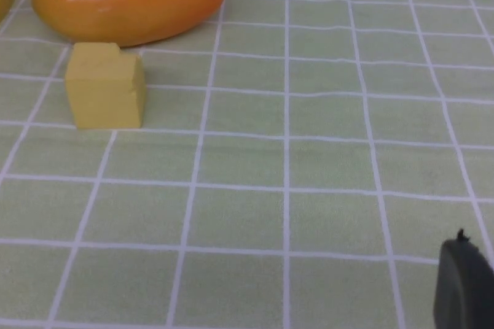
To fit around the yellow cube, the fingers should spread 4.5 centimetres.
